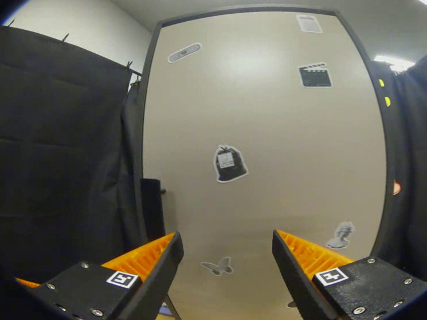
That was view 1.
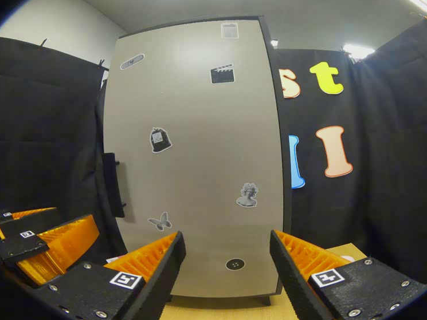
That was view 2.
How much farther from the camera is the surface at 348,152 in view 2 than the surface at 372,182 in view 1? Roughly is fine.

61 cm

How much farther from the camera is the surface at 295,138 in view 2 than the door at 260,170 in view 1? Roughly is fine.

66 cm

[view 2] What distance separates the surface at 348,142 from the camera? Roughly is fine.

81 cm

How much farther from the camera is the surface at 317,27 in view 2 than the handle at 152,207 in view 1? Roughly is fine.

77 cm

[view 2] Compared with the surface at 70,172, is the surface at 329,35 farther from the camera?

yep

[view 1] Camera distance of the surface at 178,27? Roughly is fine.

28 cm

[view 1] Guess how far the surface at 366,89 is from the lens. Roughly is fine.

18 cm

